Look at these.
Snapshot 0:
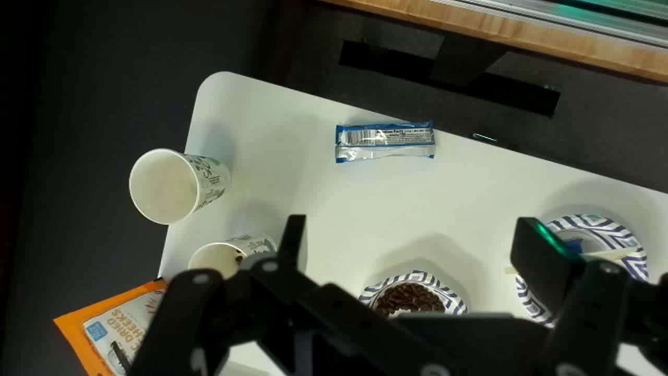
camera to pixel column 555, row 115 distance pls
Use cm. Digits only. 111.0
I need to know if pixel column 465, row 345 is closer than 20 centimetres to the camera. Yes
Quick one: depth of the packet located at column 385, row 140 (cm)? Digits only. 48.1
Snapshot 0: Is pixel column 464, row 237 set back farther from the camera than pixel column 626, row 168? No
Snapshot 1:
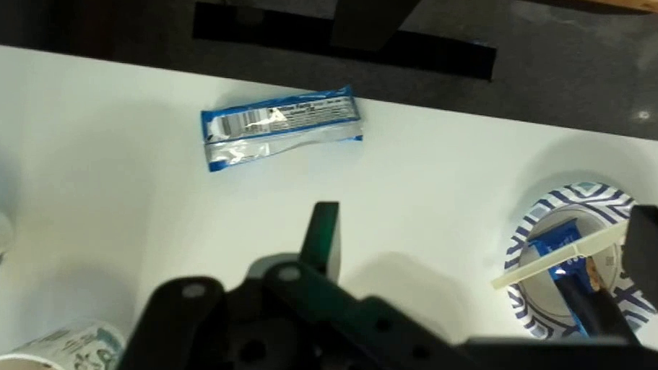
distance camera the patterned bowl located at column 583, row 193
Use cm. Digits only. 43.6
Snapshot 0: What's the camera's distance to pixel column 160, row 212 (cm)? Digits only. 46.7
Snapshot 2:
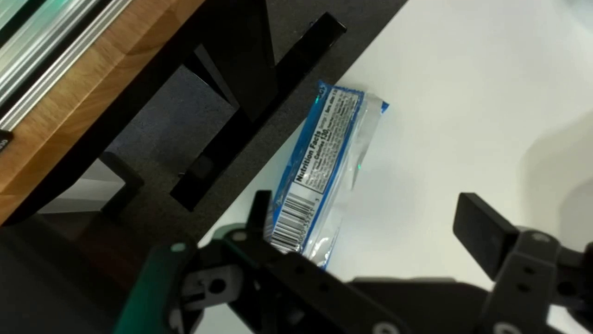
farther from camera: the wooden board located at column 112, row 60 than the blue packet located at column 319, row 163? Yes
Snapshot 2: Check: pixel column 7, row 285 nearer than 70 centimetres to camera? Yes
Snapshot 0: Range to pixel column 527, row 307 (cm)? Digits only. 47.6
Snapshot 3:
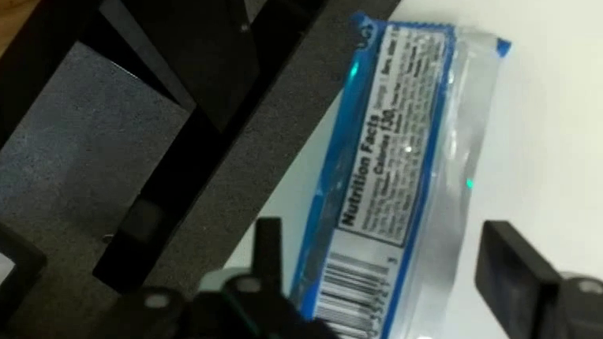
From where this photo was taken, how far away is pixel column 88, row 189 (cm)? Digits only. 94.8
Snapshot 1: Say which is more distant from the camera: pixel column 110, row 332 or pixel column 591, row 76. pixel column 591, row 76
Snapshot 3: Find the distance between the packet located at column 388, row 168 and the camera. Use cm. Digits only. 16.1
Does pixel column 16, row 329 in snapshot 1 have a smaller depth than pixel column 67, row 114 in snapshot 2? No
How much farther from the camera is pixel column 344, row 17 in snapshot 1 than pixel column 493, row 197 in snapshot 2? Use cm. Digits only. 54.6
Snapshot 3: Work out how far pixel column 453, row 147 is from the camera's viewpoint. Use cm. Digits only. 16.5
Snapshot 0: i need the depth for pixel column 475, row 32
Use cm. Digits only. 49.9
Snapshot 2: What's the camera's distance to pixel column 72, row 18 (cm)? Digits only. 23.0
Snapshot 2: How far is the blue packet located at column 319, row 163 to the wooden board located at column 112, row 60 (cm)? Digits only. 17.7
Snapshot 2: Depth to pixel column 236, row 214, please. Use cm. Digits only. 22.8
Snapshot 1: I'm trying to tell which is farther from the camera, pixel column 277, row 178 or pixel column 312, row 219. pixel column 277, row 178
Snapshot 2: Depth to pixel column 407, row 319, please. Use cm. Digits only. 8.1
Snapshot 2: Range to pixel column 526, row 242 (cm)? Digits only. 11.2
